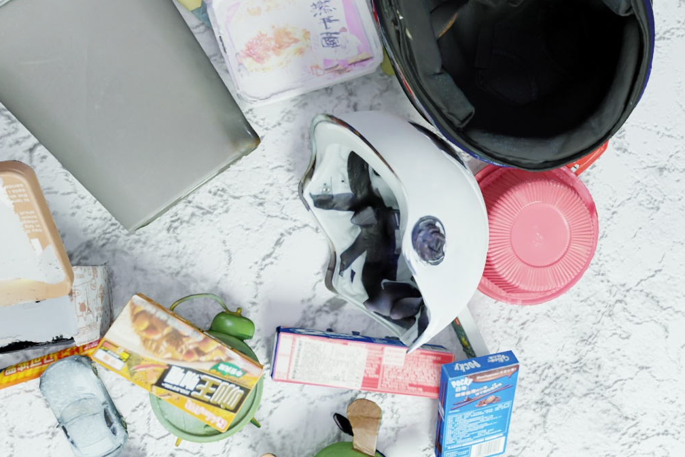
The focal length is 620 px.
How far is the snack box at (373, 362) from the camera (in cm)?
72.2
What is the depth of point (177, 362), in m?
0.626
